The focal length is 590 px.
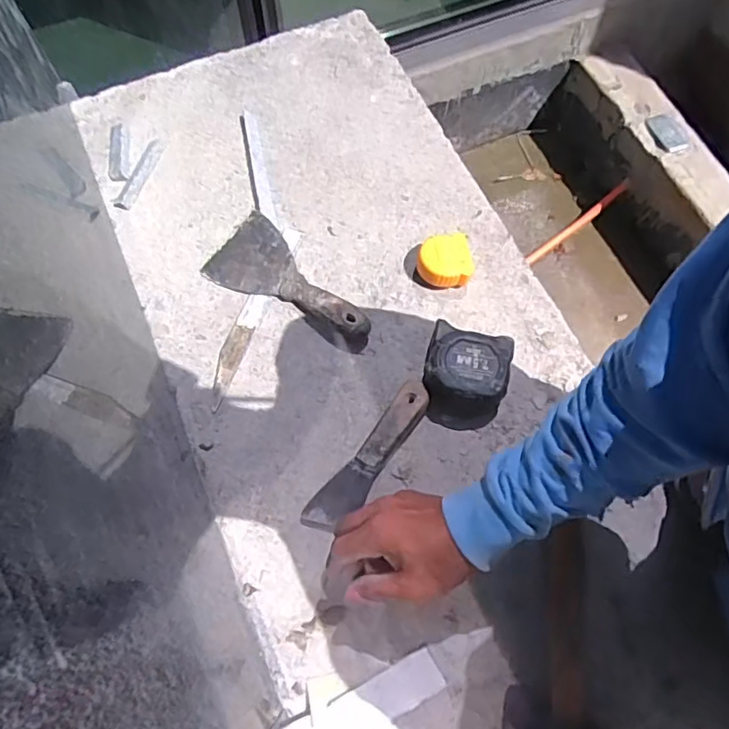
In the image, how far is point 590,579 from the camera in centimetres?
56.8

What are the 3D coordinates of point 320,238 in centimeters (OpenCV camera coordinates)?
(-5.2, -14.8, 69.1)

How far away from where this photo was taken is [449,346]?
0.595 m

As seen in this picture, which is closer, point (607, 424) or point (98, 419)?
point (607, 424)

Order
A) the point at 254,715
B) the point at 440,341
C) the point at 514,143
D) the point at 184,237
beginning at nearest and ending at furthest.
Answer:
the point at 254,715 < the point at 440,341 < the point at 184,237 < the point at 514,143

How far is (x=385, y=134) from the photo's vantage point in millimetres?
750

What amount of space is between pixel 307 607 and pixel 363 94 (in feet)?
2.064

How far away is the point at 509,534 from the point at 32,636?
332 millimetres

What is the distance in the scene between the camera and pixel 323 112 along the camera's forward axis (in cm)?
76.2

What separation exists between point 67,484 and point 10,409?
0.361 ft

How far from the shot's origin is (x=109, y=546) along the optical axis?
541 mm

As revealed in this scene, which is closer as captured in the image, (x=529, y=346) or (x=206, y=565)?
(x=206, y=565)

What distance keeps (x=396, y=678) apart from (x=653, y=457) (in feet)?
0.983

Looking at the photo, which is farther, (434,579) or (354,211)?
(354,211)

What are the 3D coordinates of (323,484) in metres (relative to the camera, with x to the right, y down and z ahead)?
(-0.040, 0.120, 0.584)

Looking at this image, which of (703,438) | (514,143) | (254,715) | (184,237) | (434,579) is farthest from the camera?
(514,143)

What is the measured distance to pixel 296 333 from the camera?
2.125 feet

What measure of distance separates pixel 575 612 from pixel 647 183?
1218 mm

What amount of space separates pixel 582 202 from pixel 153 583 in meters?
1.489

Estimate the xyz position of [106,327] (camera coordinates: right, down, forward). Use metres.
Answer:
(-0.285, -0.040, 0.649)

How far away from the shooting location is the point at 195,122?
2.506ft

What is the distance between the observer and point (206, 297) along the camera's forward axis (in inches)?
26.13

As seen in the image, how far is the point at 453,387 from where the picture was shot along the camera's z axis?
0.577m
